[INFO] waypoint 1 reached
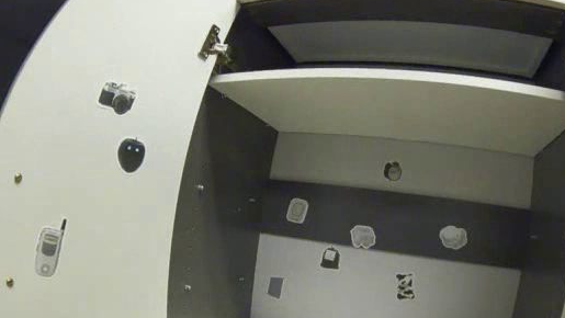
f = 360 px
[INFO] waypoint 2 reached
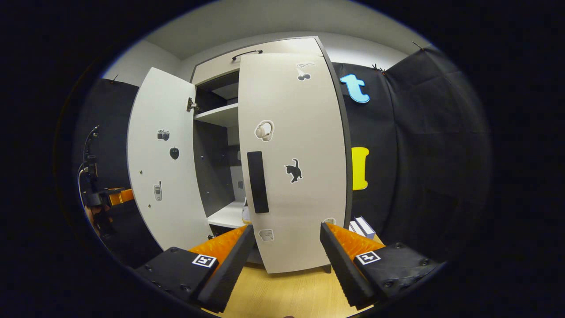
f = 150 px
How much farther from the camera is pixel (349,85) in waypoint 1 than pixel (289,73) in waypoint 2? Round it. 5 in.
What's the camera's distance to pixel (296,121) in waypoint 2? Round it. 13 in.
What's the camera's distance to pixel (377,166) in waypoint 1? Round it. 25 in.
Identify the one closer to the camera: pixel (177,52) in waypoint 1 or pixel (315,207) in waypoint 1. Pixel (177,52) in waypoint 1.
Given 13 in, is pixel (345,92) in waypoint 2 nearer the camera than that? No.
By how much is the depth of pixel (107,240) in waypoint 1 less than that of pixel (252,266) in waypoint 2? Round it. 6 in.
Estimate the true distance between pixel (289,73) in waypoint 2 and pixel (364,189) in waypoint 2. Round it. 35 in.
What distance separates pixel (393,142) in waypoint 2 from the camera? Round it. 30 in.
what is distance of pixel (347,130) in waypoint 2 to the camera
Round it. 13 in.
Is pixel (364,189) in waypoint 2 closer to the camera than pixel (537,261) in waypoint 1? No.
